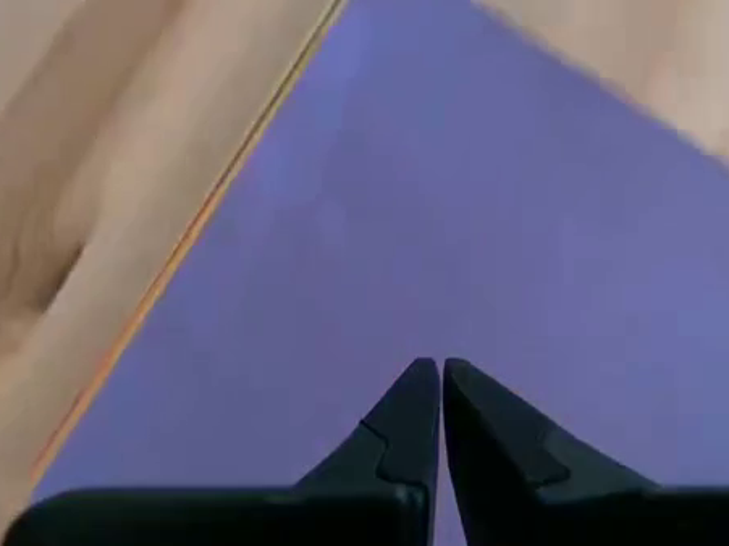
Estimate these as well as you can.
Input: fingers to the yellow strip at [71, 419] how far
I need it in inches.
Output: 4.8in.
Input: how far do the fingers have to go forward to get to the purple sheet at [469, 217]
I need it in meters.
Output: 0.105m.
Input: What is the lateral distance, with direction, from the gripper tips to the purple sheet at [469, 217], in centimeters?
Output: Right: 1.8cm.
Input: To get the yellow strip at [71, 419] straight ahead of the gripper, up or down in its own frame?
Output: Down.
